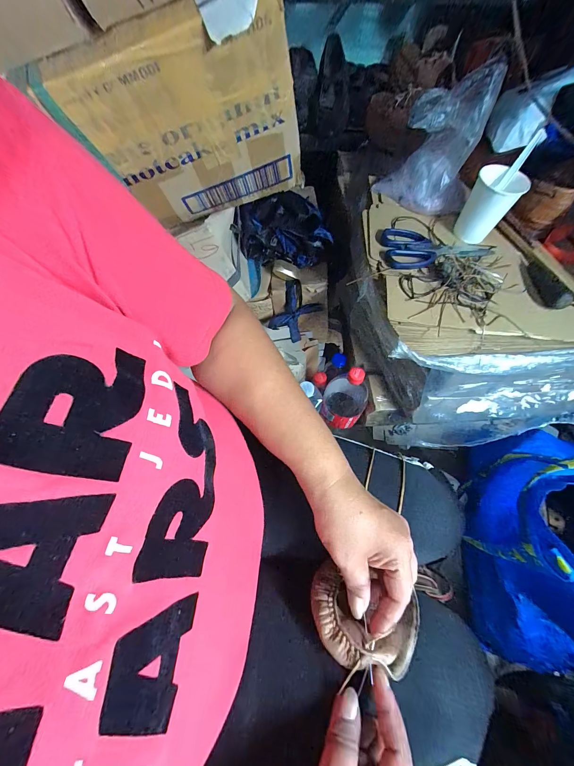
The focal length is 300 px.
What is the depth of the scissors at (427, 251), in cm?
45.4
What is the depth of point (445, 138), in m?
0.414
